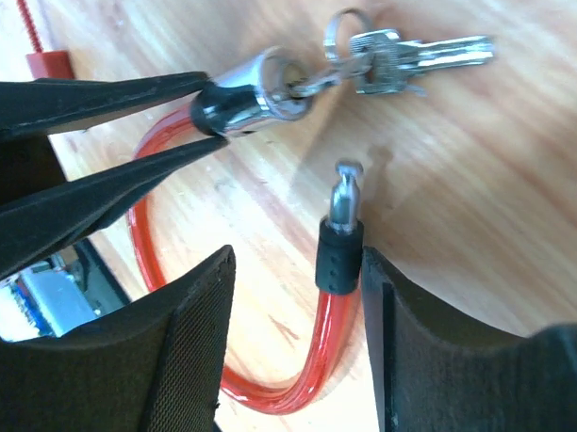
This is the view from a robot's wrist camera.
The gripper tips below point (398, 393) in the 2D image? no
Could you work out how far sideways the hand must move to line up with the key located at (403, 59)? right: 31 mm
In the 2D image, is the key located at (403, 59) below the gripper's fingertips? no
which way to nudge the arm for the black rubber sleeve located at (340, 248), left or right right
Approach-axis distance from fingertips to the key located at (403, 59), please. 24 mm
